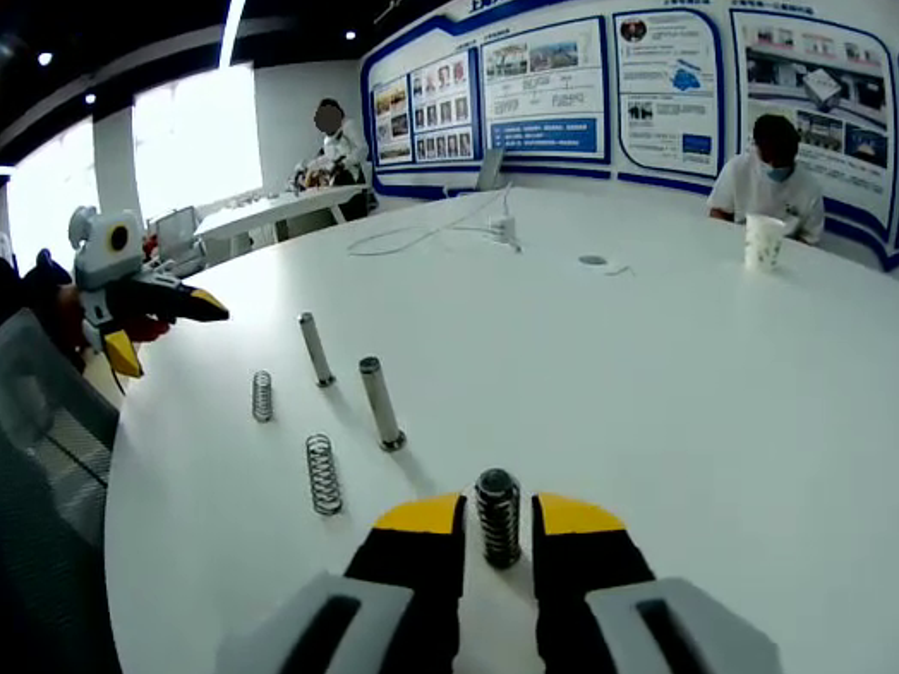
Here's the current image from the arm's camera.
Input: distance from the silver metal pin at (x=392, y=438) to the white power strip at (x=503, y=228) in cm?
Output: About 42.8 cm.
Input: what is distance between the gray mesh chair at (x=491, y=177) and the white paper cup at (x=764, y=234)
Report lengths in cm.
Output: About 247.6 cm.
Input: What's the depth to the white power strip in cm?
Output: About 55.8 cm.
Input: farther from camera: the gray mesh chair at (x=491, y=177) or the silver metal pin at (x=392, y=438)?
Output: The gray mesh chair.
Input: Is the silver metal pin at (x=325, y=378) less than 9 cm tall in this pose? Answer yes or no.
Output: Yes.
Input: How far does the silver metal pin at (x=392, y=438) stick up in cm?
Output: About 5.8 cm.
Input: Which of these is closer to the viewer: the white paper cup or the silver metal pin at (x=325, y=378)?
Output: The silver metal pin.
